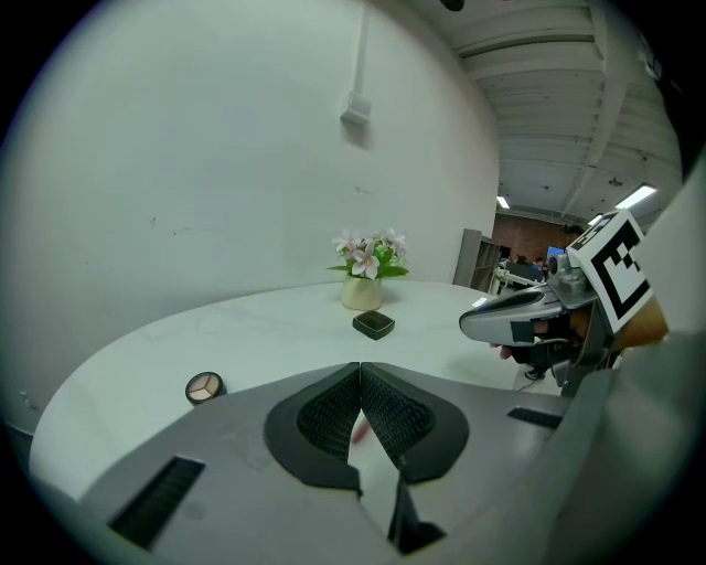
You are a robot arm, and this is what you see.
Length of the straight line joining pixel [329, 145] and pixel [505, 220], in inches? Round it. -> 236in
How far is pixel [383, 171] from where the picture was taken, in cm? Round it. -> 53cm
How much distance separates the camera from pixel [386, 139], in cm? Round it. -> 49cm
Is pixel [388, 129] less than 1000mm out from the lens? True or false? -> True
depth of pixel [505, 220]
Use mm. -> 3866mm
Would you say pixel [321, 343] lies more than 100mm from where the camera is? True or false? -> True
